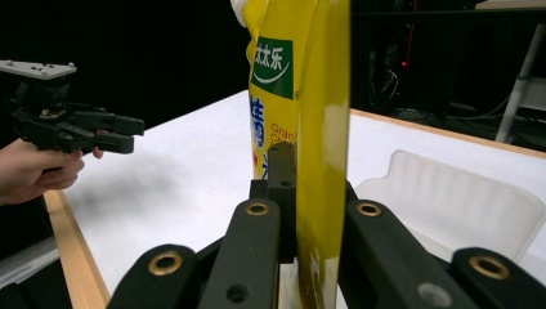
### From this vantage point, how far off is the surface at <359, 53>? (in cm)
157.8 cm

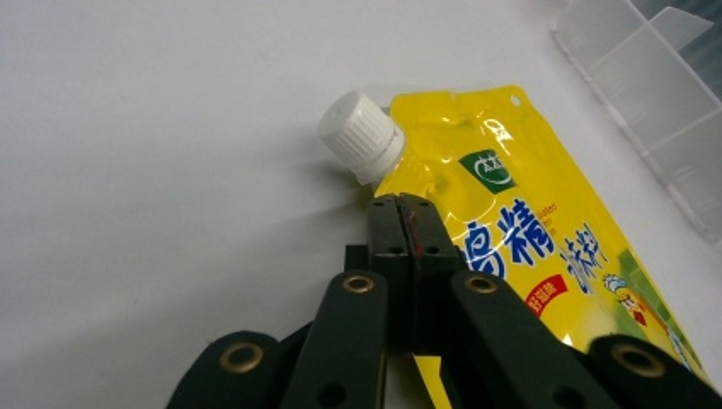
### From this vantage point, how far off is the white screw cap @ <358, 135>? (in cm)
9.5 cm

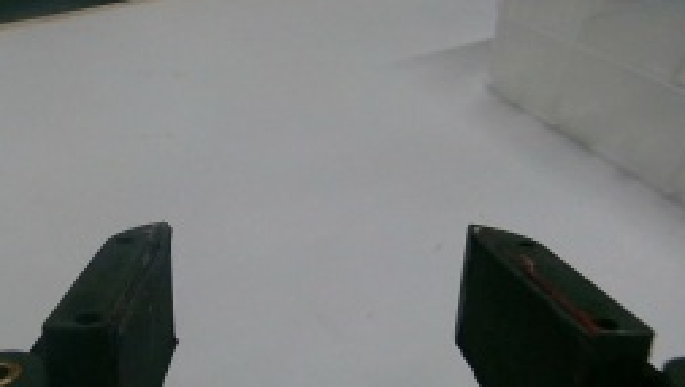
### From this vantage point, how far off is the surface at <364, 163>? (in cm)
31.5 cm

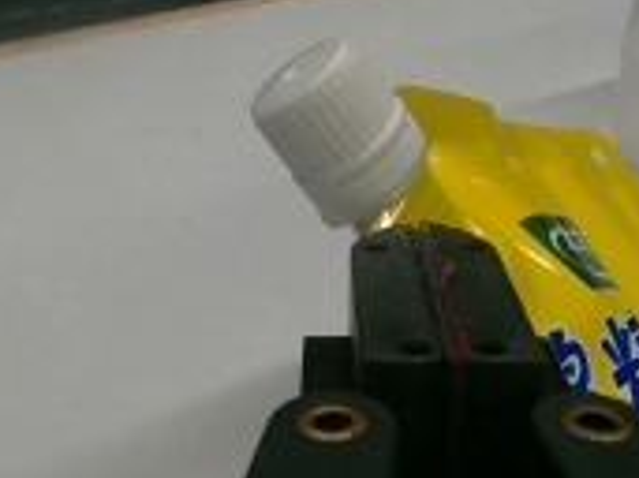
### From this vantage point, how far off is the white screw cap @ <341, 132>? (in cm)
10.2 cm

